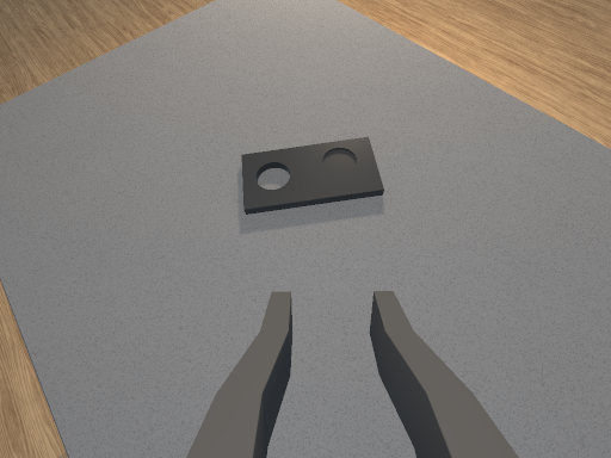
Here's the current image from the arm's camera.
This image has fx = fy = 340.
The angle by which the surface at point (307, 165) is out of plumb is 90 degrees.
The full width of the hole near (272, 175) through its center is 39mm.
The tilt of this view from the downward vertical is 29 degrees.
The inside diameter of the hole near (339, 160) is 39mm.
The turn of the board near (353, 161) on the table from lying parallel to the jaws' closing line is 7 degrees.
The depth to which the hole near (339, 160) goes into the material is 3mm.
